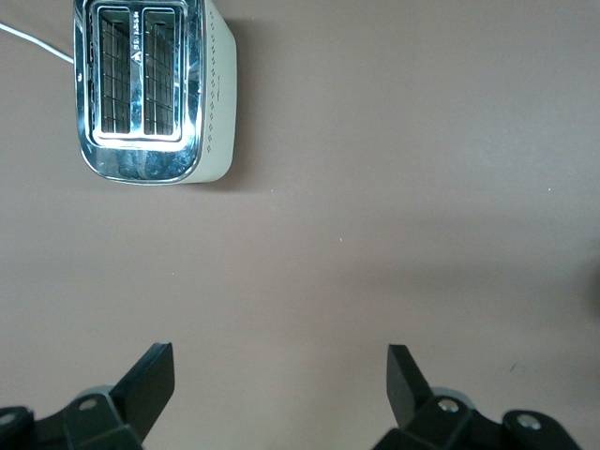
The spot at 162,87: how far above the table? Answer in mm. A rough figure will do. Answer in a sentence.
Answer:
Its height is 133 mm.
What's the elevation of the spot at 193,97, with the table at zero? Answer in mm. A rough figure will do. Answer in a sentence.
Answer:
It's 175 mm up.
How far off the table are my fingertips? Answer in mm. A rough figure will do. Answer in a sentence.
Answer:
I'd estimate 449 mm.
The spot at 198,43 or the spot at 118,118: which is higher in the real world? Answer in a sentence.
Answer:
The spot at 198,43 is higher.
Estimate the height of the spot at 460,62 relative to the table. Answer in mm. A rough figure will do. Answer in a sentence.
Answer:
It's 0 mm up.
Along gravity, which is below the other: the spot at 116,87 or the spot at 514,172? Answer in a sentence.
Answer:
It's the spot at 514,172.
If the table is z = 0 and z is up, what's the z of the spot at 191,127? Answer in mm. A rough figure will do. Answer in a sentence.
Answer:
It's 175 mm up.
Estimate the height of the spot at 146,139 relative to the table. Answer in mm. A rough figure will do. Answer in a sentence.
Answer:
It's 174 mm up.
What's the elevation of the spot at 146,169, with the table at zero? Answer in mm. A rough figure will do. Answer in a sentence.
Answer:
It's 175 mm up.
